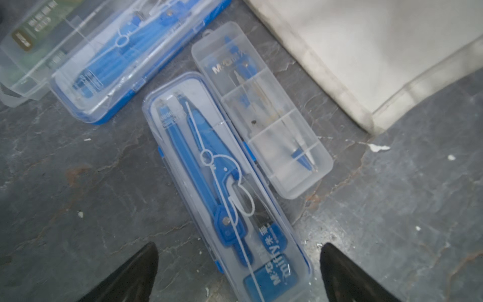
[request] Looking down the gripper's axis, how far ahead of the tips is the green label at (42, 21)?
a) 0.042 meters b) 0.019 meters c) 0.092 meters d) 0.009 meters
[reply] c) 0.092 meters
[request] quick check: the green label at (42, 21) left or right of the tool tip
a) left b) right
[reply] a) left
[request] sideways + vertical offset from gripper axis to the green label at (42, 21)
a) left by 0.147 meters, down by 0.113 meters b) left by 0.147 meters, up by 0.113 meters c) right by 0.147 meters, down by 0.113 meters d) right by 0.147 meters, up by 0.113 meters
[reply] b) left by 0.147 meters, up by 0.113 meters
